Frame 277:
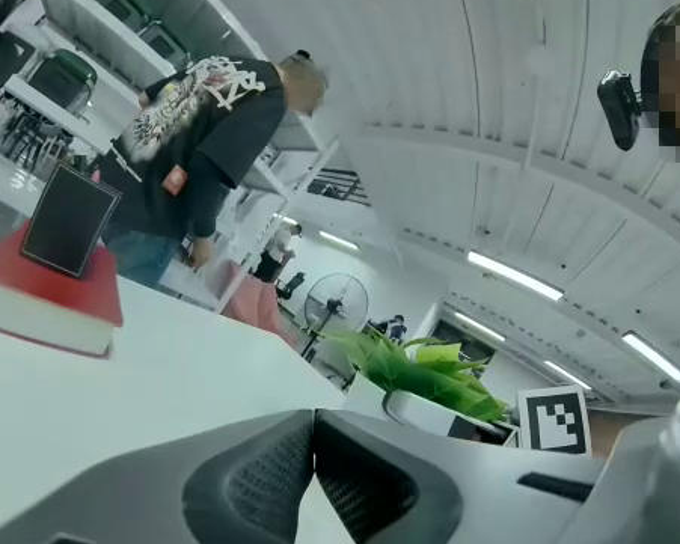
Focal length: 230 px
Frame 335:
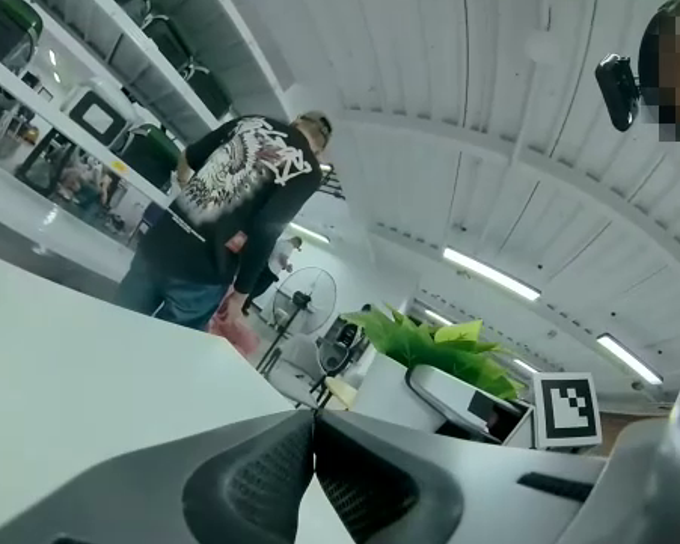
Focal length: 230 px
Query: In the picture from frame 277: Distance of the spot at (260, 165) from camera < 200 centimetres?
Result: yes
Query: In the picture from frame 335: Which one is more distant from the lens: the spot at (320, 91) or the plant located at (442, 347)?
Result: The spot at (320, 91) sits farther back.
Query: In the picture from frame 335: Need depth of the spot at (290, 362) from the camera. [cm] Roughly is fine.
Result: It's about 184 centimetres away.
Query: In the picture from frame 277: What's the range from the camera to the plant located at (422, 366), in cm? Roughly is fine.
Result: Roughly 21 centimetres from the viewpoint.
